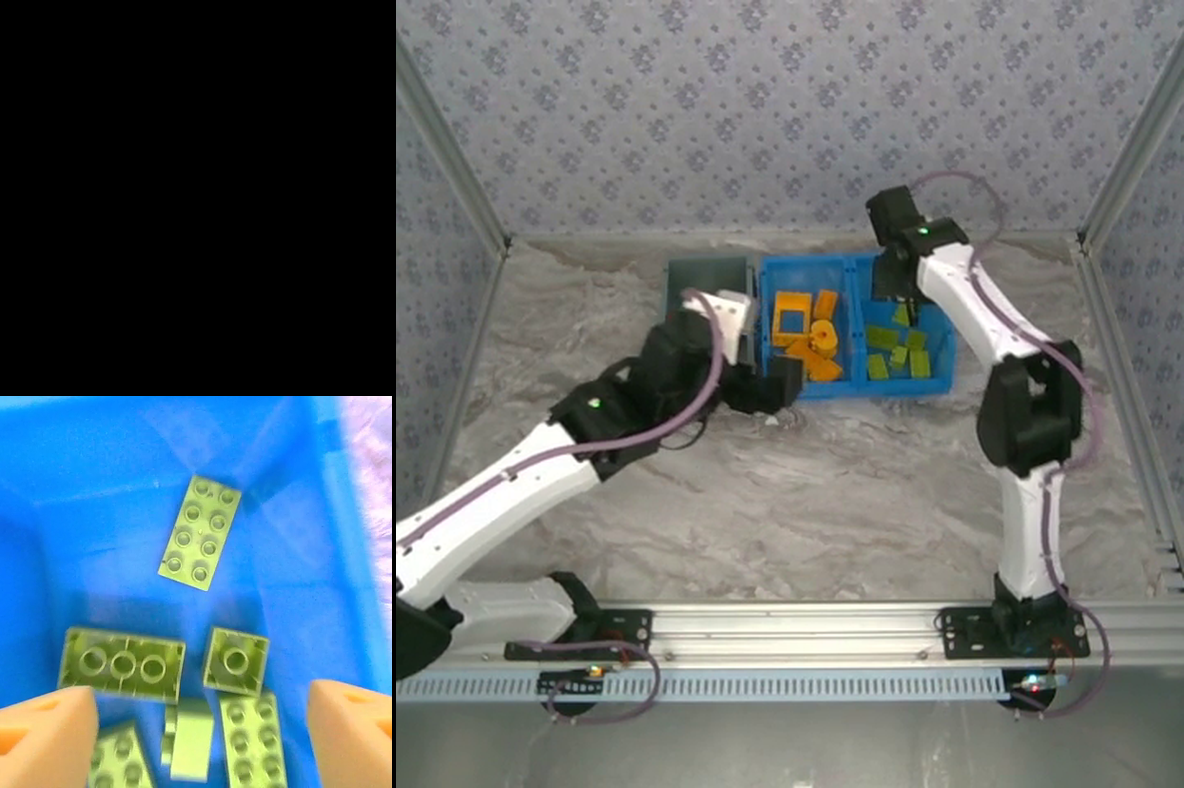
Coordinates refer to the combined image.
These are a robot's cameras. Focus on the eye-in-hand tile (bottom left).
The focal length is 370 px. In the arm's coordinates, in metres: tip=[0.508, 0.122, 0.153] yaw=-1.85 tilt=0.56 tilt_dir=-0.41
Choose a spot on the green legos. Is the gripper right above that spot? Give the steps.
Green legos: pixel (201, 531)
Where the gripper would land: (183, 649)
Offset right in the picture: about 0.011 m
Offset up in the picture: about 0.067 m
Picture right, in the arm's axes = (cos(yaw), sin(yaw)) = (cos(-1.85), sin(-1.85)) = (-0.276, -0.961)
Picture up, in the arm's axes = (-sin(yaw), cos(yaw)) = (0.961, -0.276)
Move = offset right * picture right + offset up * picture up = 0.011 * (-0.276, -0.961) + 0.067 * (0.961, -0.276) = (0.061, -0.029) m
New position = tip + move = (0.508, 0.122) + (0.061, -0.029) = (0.569, 0.093) m
Distance to move = sqrt(0.061^2 + (-0.029)^2) = 0.068 m
Lined up (within 0.02 m)? 0.068 >= 0.02, so no
